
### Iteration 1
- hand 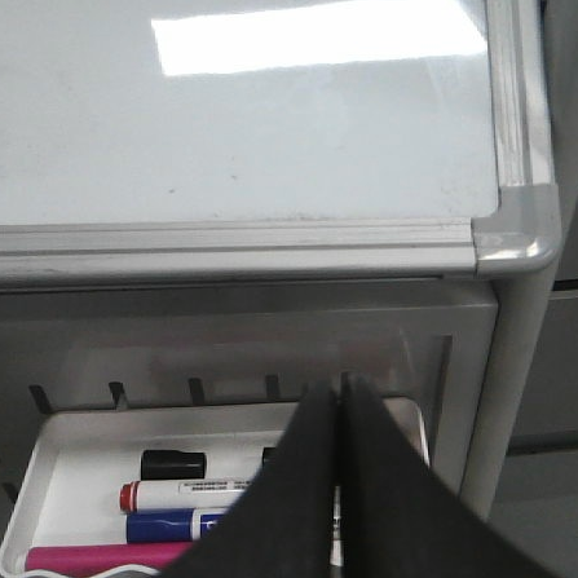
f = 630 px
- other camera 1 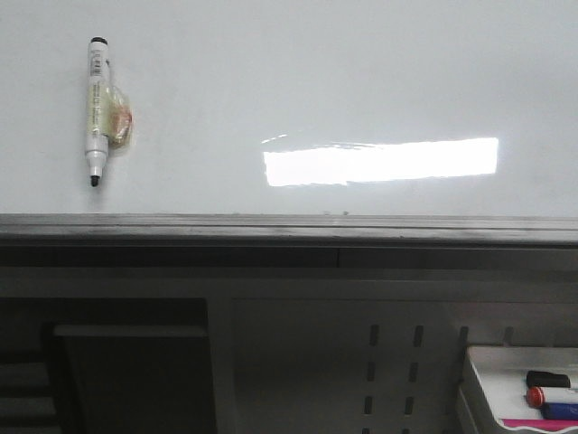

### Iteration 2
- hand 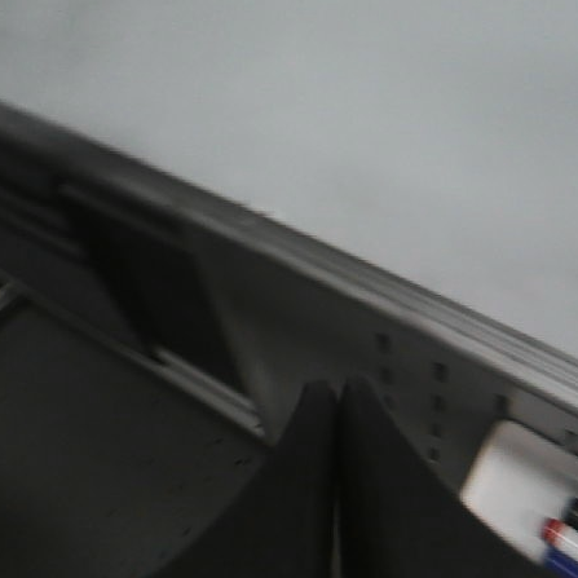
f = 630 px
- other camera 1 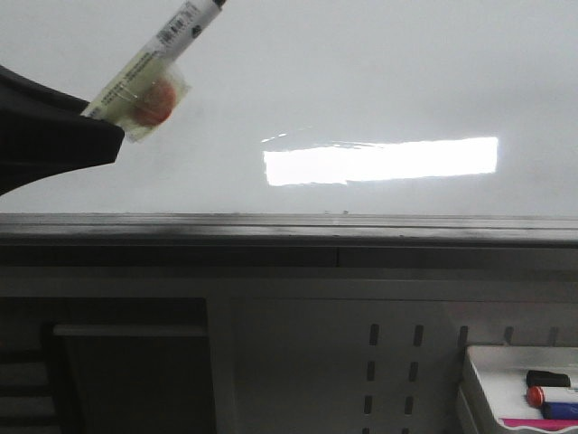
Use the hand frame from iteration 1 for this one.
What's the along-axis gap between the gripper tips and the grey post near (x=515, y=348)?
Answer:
around 16.4 cm
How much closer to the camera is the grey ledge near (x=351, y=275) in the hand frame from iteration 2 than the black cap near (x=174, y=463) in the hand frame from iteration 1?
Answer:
5.6 cm
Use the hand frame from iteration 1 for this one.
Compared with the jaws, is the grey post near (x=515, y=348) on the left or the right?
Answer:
right
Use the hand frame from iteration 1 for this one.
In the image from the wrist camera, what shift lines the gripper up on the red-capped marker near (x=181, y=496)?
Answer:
left 7.7 cm and down 14.9 cm
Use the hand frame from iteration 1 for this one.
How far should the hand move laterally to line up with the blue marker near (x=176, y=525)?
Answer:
left 7.7 cm
